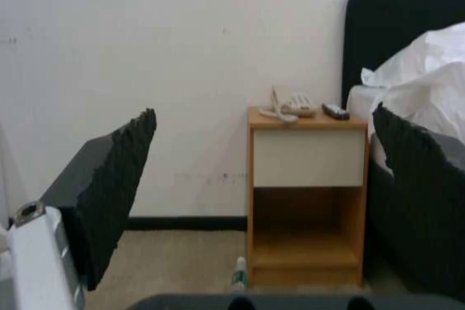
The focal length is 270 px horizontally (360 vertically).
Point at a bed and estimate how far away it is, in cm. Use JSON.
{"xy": [448, 81], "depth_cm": 61.3}
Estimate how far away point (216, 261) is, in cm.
108.1
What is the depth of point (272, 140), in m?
0.894
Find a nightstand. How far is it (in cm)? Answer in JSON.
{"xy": [305, 207], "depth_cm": 120.5}
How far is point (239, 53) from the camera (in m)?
1.177
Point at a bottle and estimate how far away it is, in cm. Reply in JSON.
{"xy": [238, 273], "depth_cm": 93.0}
